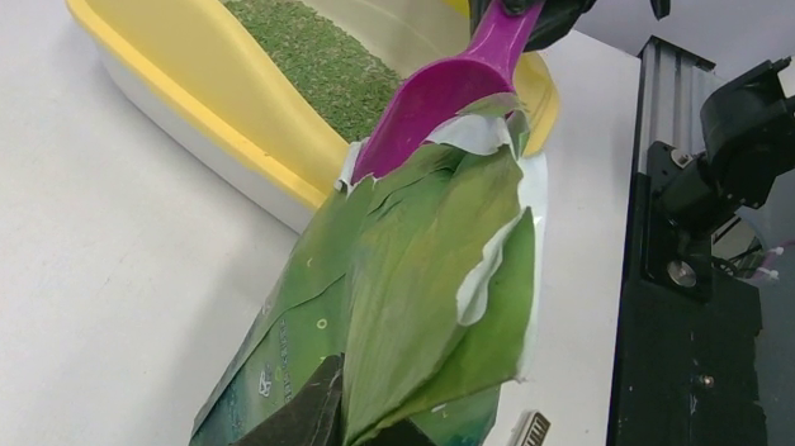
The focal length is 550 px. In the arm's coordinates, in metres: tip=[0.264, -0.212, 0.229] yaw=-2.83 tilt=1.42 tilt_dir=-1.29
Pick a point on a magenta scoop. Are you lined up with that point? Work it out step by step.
Magenta scoop: at (469, 76)
Going straight down, the gripper lands at: (353, 366)
Gap right in the picture ≈ 0.047 m
Gap up in the picture ≈ 0.138 m
Picture right, in the arm's axes = (cos(yaw), sin(yaw)) = (cos(-2.83), sin(-2.83)) = (-0.952, -0.307)
Picture up, in the arm's axes = (-sin(yaw), cos(yaw)) = (0.307, -0.952)
Move = gap right × picture right + gap up × picture up = 0.047 × (-0.952, -0.307) + 0.138 × (0.307, -0.952) = (-0.002, -0.146) m
New position = tip + move = (0.264, -0.212) + (-0.002, -0.146) = (0.262, -0.358) m
Distance to move = √((-0.002)² + (-0.146)²) = 0.146 m
Lined up (within 0.02 m)? 0.146 ≥ 0.02, so no
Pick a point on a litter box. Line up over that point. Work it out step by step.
Litter box: at (190, 67)
Going straight down, the gripper lands at: (353, 366)
Gap right in the picture ≈ -0.093 m
Gap up in the picture ≈ 0.253 m
Picture right, in the arm's axes = (cos(yaw), sin(yaw)) = (cos(-2.83), sin(-2.83)) = (-0.952, -0.307)
Picture up, in the arm's axes = (-sin(yaw), cos(yaw)) = (0.307, -0.952)
Move = gap right × picture right + gap up × picture up = -0.093 × (-0.952, -0.307) + 0.253 × (0.307, -0.952) = (0.166, -0.212) m
New position = tip + move = (0.264, -0.212) + (0.166, -0.212) = (0.430, -0.424) m
Distance to move = √(0.166² + (-0.212)²) = 0.269 m
Lined up to begin with (within 0.02 m)? 0.269 ≥ 0.02, so no
